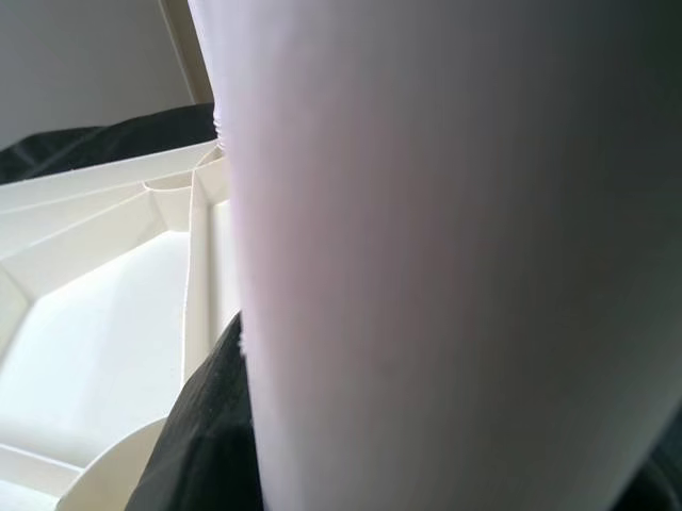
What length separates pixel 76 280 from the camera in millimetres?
340

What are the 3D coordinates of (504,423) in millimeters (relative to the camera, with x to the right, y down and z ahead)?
(25, 26, 65)

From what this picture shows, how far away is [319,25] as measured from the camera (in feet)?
0.23

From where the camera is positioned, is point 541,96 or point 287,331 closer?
point 541,96

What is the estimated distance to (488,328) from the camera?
61 mm

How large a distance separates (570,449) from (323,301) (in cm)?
4.6

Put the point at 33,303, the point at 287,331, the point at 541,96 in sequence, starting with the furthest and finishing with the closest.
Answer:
the point at 33,303, the point at 287,331, the point at 541,96

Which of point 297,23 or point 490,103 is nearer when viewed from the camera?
point 490,103

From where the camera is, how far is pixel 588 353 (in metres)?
0.06

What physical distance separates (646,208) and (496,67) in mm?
29

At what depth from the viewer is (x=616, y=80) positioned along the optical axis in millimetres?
55

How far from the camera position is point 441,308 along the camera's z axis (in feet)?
0.21

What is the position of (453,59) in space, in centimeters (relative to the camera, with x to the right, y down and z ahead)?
(1.4, -2.4, 5.5)

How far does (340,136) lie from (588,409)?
0.187 ft

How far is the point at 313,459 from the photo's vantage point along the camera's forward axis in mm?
70

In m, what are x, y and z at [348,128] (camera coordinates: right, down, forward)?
(0.001, -0.018, 0.064)

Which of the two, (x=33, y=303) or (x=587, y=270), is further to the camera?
(x=33, y=303)

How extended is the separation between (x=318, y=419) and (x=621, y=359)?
4.8 centimetres

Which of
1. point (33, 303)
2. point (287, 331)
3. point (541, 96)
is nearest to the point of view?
point (541, 96)

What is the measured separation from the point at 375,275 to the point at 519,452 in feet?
0.12

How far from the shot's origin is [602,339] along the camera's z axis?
0.207 feet

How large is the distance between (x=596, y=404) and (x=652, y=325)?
1.5 cm

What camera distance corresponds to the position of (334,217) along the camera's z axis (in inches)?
2.58
